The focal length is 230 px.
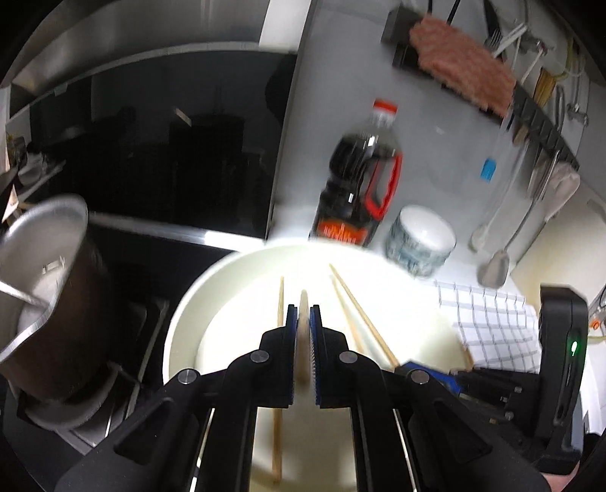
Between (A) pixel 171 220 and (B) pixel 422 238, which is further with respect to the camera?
(B) pixel 422 238

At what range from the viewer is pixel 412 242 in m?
0.330

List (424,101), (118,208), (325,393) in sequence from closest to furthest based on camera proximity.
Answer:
(325,393) → (424,101) → (118,208)

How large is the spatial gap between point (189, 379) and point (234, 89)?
0.289 metres

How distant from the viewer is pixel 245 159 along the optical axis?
28.2 cm

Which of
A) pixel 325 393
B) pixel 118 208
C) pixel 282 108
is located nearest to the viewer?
pixel 325 393

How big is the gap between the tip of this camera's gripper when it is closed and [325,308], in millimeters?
152

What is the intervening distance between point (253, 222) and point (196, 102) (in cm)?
19.6

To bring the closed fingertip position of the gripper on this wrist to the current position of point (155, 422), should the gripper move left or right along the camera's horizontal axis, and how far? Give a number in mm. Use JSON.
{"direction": "left", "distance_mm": 41}

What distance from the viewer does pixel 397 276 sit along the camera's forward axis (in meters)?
0.273

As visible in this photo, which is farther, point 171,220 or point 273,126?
point 171,220

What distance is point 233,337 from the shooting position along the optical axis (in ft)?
0.729

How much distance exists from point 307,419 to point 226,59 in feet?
1.284

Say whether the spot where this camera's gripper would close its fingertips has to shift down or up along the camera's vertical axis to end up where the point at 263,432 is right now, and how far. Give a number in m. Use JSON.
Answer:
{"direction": "down", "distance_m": 0.120}

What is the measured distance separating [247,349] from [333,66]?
0.390m

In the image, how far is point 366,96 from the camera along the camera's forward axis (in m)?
0.289

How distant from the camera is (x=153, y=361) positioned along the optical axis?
0.635 feet

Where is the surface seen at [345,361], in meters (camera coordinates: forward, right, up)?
(0.075, 0.015, -0.039)

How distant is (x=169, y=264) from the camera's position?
30.4 centimetres

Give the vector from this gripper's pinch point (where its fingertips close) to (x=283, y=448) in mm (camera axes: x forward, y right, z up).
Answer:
(16, -16, -132)

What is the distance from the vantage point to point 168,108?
0.226 metres

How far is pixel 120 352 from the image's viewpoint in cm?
18.2

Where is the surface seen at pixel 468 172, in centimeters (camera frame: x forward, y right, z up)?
(34.8, 32.1, 15.6)

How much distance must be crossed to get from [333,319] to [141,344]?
22.9cm

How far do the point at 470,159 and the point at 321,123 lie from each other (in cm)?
29.1

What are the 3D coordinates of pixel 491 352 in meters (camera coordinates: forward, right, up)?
(0.286, 0.338, -0.179)

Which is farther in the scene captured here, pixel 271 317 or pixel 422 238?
pixel 422 238
